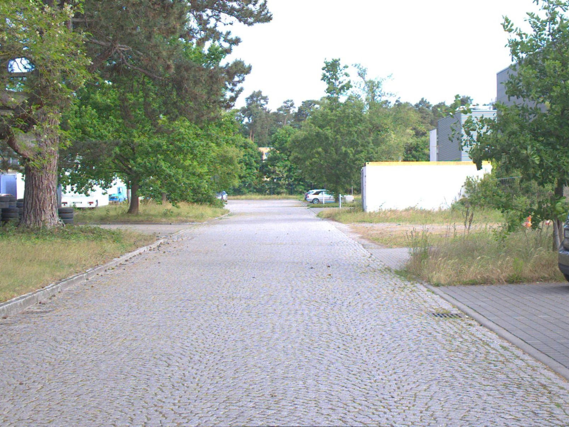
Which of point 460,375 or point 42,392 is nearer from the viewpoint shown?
point 42,392

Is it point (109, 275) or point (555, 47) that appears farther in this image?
point (109, 275)

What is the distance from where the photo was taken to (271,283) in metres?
20.5

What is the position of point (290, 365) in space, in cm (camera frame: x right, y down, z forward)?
(5, 134, 1082)

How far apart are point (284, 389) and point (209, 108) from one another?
30788 millimetres

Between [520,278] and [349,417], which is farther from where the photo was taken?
[520,278]

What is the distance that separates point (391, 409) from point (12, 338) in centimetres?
598

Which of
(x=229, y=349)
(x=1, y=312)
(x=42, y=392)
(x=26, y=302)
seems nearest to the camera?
(x=42, y=392)

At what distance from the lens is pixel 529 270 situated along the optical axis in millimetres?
20224

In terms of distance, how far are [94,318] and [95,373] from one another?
4.92 m

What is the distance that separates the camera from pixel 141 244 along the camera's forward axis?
104ft

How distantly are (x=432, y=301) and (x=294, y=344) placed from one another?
6.11 meters

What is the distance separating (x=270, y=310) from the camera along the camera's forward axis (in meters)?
15.9

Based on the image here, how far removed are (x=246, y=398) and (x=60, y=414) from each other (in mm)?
1343

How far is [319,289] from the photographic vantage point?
765 inches

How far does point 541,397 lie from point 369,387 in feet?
4.39

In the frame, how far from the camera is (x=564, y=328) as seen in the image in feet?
47.0

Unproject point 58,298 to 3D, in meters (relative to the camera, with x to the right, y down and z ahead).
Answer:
(-3.48, 1.30, 18.82)

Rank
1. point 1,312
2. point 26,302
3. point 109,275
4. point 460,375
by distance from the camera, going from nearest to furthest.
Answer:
point 460,375 < point 1,312 < point 26,302 < point 109,275

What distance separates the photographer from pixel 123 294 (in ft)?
62.2

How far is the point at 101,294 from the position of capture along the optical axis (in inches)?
745

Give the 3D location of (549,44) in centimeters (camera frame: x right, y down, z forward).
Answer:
(479, -304, 2202)

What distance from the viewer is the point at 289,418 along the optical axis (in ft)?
27.0
